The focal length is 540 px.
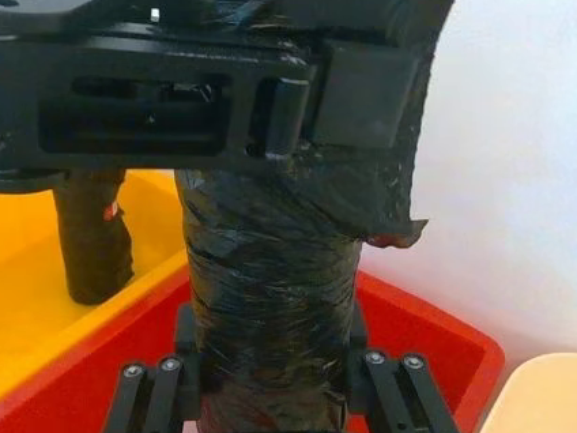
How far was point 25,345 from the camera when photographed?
339 millimetres

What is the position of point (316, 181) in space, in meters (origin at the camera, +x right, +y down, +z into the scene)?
(0.005, -0.007, 0.101)

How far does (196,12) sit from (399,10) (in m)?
0.033

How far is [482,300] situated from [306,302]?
217 mm

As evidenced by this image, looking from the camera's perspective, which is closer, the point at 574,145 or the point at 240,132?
the point at 240,132

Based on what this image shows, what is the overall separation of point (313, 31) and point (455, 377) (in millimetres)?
271

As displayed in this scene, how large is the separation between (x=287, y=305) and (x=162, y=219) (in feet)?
0.960

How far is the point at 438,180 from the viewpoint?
29.8 cm

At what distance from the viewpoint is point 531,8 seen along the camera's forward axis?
0.231 meters

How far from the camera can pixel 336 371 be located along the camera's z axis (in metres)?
0.147

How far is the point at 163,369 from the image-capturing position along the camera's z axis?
143mm

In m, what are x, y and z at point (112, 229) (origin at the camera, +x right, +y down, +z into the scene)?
(-0.118, 0.009, 0.349)

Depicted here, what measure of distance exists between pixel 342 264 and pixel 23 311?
31.4 centimetres

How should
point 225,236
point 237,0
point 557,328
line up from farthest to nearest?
point 557,328 → point 225,236 → point 237,0

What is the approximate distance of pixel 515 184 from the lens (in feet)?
0.893

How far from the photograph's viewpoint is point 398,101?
0.310ft

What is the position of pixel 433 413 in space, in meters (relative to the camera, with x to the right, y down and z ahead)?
(0.034, 0.047, 0.133)

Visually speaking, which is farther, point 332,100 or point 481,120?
point 481,120

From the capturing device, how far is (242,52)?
0.276 feet

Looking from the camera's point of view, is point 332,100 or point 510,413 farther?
point 510,413

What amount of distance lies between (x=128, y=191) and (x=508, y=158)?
0.271m

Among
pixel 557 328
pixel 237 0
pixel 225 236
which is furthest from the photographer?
pixel 557 328

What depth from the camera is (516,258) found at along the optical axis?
0.952 feet
